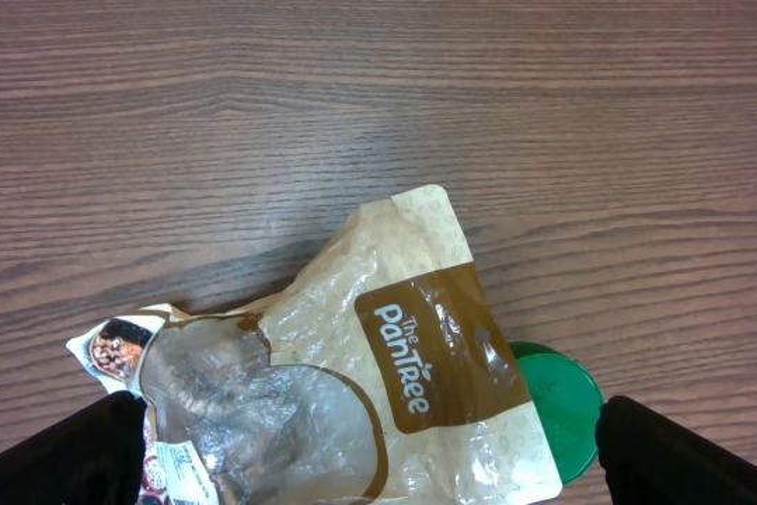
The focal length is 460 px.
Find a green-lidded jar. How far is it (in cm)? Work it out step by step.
Location: (564, 390)
Opposite edges: (547, 347), (591, 463)
Apparent size = sqrt((591 - 547)^2 + (463 - 347)^2) = 124 px
Real size: about 5.8 cm
Depth = focal length * real size / apparent size = 460 * 5.8 / 124 = 21.5 cm
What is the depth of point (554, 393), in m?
0.21
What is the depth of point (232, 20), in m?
0.27
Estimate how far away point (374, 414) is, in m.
0.22
